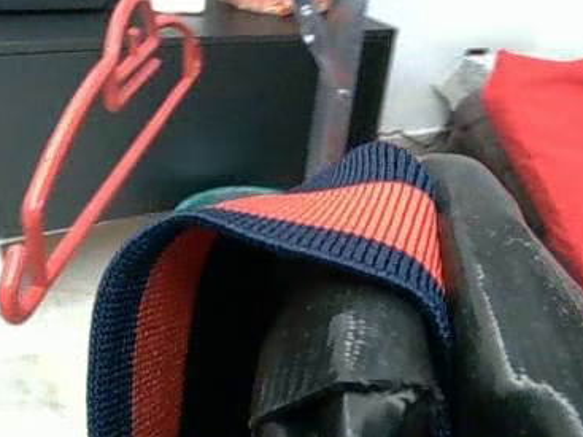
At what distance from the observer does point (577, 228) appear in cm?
78.2

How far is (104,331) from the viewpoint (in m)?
0.077

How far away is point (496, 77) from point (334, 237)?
83.5 centimetres

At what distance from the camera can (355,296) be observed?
0.197ft

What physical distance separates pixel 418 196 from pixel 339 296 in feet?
0.061

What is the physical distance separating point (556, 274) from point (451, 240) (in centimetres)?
1.1

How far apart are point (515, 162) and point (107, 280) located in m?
0.836

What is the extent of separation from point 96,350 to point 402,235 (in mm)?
39

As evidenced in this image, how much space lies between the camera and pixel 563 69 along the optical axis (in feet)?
2.705

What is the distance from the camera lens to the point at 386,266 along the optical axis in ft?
0.197

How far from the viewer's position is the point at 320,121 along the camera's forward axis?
1.794 ft

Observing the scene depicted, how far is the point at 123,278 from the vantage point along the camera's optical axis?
0.075 metres

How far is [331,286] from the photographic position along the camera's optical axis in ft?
0.202

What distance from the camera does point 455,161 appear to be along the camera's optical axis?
8.2 centimetres

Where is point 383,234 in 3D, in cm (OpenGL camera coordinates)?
(0.9, -0.1, -6.4)

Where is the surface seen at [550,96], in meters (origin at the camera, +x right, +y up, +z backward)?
(0.331, 0.156, -0.811)

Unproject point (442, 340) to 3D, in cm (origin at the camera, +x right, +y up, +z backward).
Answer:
(1.4, -1.1, -6.1)
